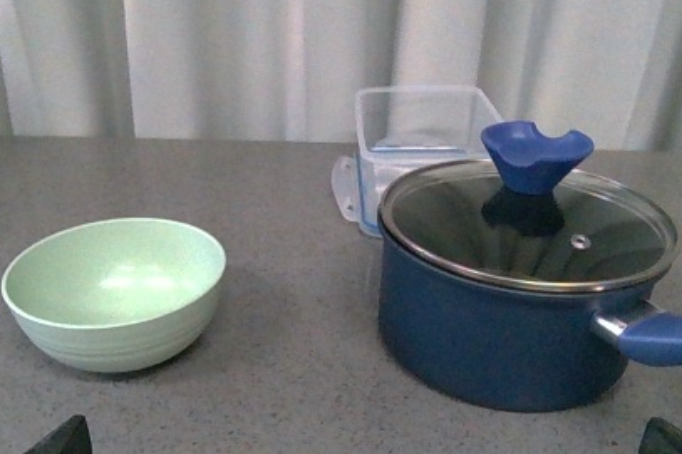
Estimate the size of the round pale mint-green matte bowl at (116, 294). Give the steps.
Actual size: about 12.5 cm
Opposite edges: (2, 295), (218, 295)
Size in pixels = 218 - 2 = 216 px
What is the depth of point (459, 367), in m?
0.37
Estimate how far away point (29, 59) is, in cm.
74.7
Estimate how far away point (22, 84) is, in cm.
76.8
